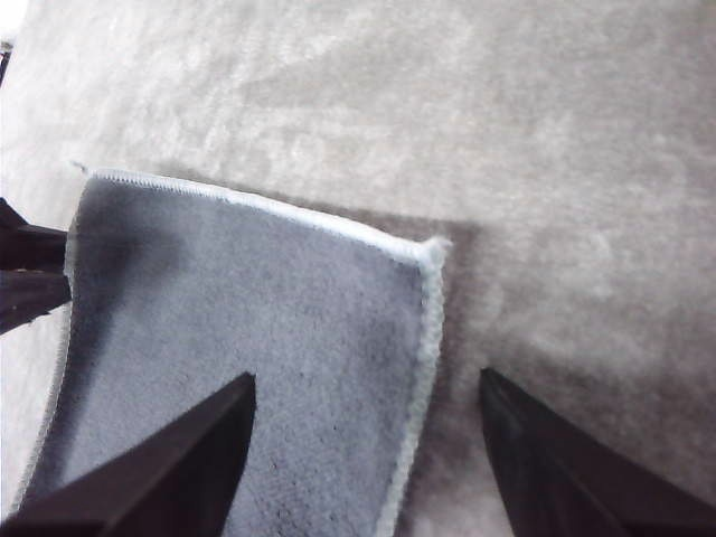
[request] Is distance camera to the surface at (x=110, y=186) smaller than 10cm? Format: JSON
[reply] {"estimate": false}
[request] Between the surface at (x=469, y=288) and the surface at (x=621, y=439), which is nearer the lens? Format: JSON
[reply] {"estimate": "surface at (x=621, y=439)"}
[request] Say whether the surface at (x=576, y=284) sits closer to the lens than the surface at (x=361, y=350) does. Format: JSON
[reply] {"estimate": true}
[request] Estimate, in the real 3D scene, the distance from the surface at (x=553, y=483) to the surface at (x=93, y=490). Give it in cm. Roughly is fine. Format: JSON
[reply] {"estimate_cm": 7}
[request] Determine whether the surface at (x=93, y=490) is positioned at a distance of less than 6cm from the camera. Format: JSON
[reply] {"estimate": false}
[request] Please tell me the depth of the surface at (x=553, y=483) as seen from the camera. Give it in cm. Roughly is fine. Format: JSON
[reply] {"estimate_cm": 9}
